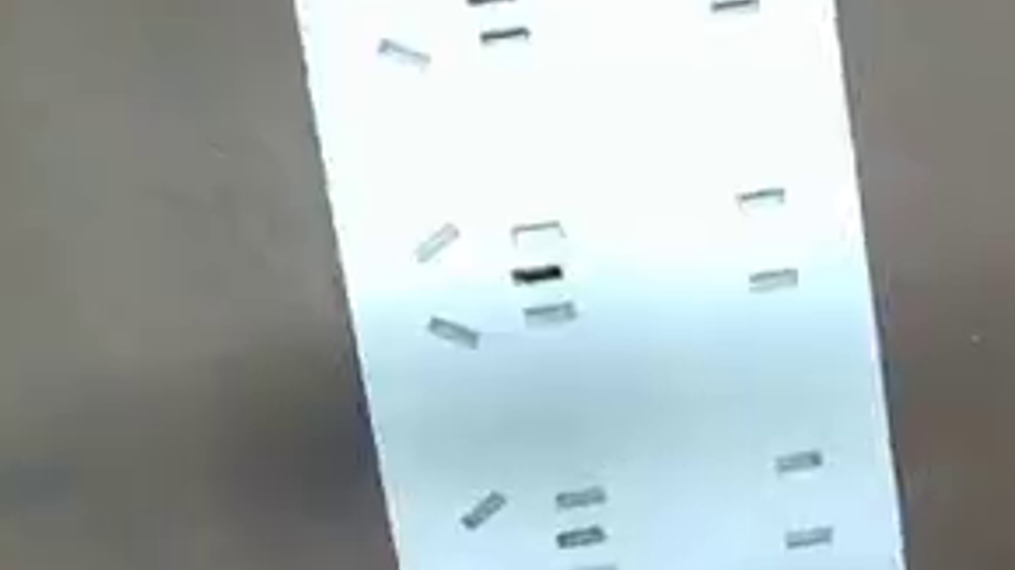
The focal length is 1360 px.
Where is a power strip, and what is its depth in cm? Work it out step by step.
Position in the image: (593, 218)
Opposite edges: (345, 275), (858, 206)
Size in the image = √((858 − 345)² + (275 − 206)²) = 518 px
Actual size ≈ 8.0 cm
Depth = focal length × actual size ÷ size in the image = 1360 × 8.0 ÷ 518 = 21.0 cm
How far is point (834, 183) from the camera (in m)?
0.213
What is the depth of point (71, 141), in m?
0.214
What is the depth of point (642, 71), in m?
0.207
